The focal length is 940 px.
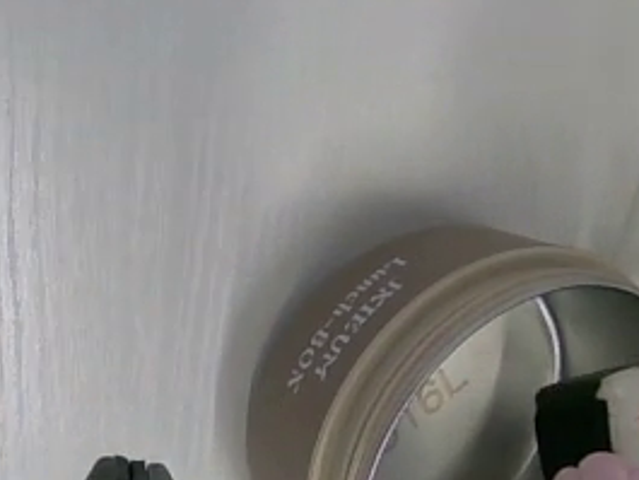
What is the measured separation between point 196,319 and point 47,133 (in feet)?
0.205

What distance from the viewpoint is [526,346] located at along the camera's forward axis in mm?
305

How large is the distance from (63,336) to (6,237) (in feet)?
0.096

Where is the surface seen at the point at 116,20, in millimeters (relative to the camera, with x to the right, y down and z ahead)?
(-46, -49, 214)

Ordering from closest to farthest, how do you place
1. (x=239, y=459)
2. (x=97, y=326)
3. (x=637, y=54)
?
(x=97, y=326), (x=239, y=459), (x=637, y=54)

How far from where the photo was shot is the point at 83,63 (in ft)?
0.695

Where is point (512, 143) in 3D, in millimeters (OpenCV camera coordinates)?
(53, -26, 283)

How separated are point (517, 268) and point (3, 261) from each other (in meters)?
0.121

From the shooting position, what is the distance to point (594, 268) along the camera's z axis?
24.1 cm

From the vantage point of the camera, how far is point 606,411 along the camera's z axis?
0.212 m

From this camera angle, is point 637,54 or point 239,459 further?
point 637,54

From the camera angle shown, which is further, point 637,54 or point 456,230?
point 637,54

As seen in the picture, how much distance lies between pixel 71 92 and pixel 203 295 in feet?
0.203

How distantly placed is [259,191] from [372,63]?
44mm

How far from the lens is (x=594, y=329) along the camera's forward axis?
0.281m

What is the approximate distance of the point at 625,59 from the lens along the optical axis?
298 mm

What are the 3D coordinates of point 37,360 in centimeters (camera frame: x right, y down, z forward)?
(-6.9, 2.9, 22.2)

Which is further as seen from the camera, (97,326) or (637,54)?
(637,54)

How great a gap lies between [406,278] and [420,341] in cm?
2.1

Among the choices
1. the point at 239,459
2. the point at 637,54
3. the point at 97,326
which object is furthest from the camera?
the point at 637,54

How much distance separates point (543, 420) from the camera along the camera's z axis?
22.3cm

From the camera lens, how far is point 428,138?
268 mm

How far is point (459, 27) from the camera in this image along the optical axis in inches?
10.40
